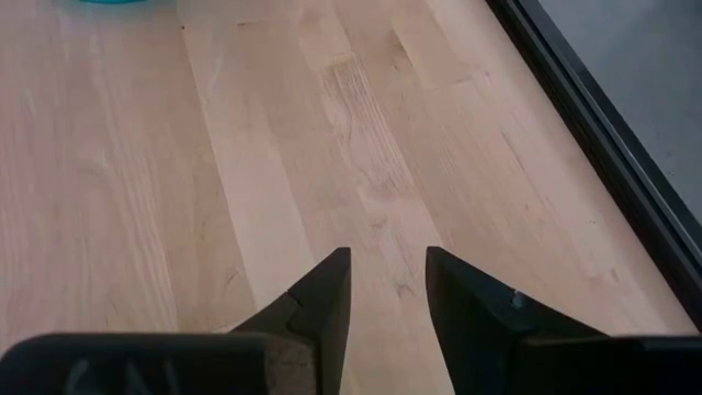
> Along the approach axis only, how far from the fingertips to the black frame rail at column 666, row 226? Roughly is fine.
0.15 metres more.
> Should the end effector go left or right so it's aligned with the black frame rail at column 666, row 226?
From what I can see, right.
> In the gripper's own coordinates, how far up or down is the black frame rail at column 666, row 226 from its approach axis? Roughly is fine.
Go 0.06 metres down.
